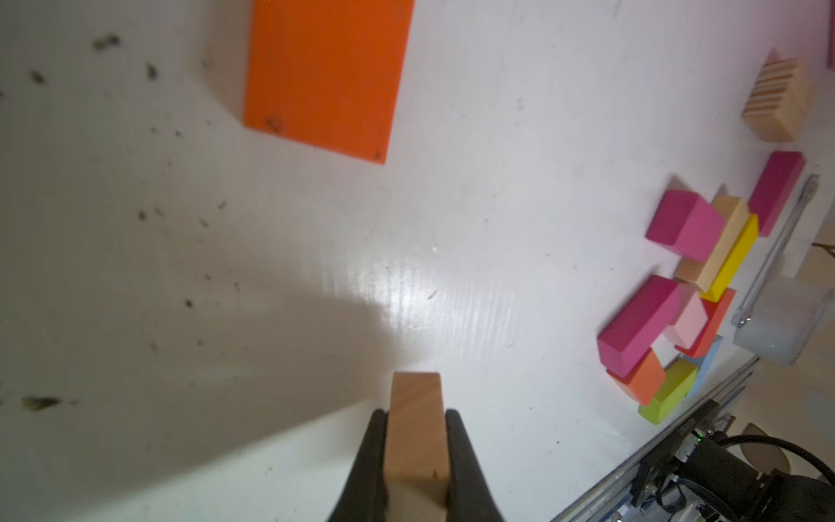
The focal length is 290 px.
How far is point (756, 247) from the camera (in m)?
0.286
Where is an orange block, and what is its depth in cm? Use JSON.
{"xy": [326, 48], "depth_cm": 5.5}
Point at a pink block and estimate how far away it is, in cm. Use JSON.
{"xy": [633, 330], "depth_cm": 17.2}
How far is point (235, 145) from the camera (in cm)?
6.4
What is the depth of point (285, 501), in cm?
9.9
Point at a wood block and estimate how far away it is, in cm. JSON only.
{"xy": [694, 272], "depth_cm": 19.9}
